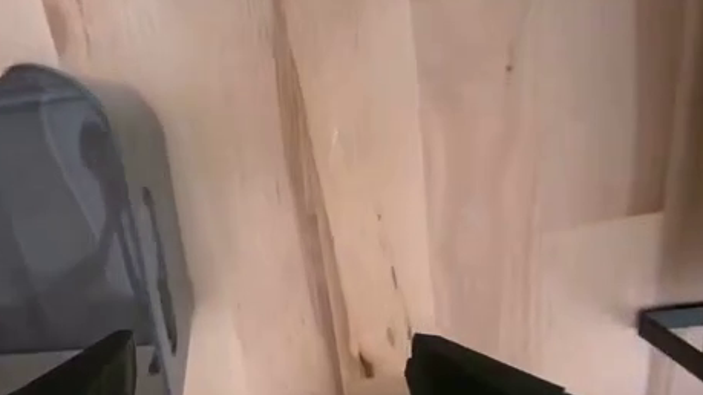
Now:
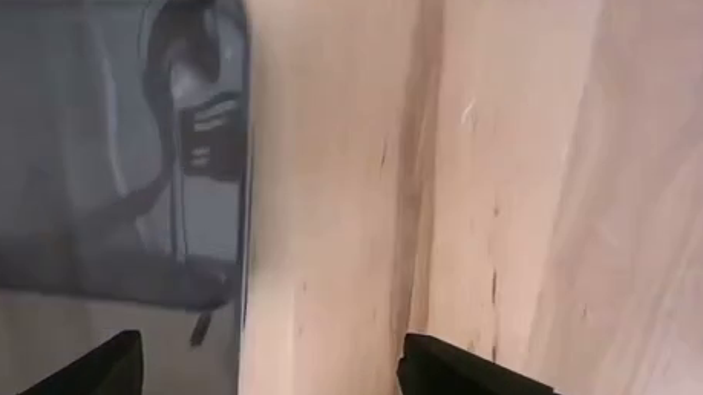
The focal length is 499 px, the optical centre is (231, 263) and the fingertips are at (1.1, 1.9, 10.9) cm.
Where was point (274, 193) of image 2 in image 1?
[195, 235]
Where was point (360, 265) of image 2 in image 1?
[281, 281]
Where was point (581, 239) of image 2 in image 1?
[452, 226]
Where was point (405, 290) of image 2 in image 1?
[322, 294]
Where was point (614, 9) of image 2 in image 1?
[425, 48]
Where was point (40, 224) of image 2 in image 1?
[9, 293]
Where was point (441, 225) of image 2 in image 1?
[338, 235]
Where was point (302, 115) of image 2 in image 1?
[206, 165]
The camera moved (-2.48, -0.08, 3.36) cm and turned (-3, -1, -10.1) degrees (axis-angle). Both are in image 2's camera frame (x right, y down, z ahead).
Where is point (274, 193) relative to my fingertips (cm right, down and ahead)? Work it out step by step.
In image 1: (195, 235)
Lens distortion: small
Without the rotation = (195, 235) rotated by (3, 1, 10.1) degrees = (211, 204)
Disparity in x = 211 - 274 = -63 px
Pixels from centre = 211 - 231 = -20 px
Depth = (focal length · move right - pixels from centre · move ahead) / disparity = (499 · (-2.48) - (-20) · 3.36) / (-63) = (-1237.52 - (-67.2)) / (-63) = -1170.32 / (-63) = 18.6 cm
Right of the camera = (x - centre x) · depth / focal length = (274 - 231) · 18.6 / 499 = 1.6 cm
Down from the camera = (y - centre y) · depth / focal length = (193 - 263) · 18.6 / 499 = -2.6 cm
Offset = (right, down, depth) - fingertips = (1.6, -2.6, 18.6) - (1.1, 1.9, 10.9) = (0.5, -4.5, 7.7) cm
Between the fingers? no
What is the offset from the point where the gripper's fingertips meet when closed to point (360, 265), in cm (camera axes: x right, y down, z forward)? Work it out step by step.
In image 1: (281, 281)
Lens distortion: small
Without the rotation = (281, 281) rotated by (3, 1, 10.1) degrees = (288, 264)
Disparity in x = 288 - 360 = -72 px
Pixels from centre = 288 - 231 = 57 px
Depth = (focal length · move right - pixels from centre · move ahead) / disparity = (499 · (-2.48) - 57 · 3.36) / (-72) = (-1237.52 - 191.52) / (-72) = -1429.04 / (-72) = 19.8 cm
Right of the camera = (x - centre x) · depth / focal length = (360 - 231) · 19.8 / 499 = 5.1 cm
Down from the camera = (y - centre y) · depth / focal length = (265 - 263) · 19.8 / 499 = 0.1 cm
Offset = (right, down, depth) - fingertips = (5.1, 0.1, 19.8) - (1.1, 1.9, 10.9) = (4.0, -1.8, 8.9) cm
Between the fingers? no
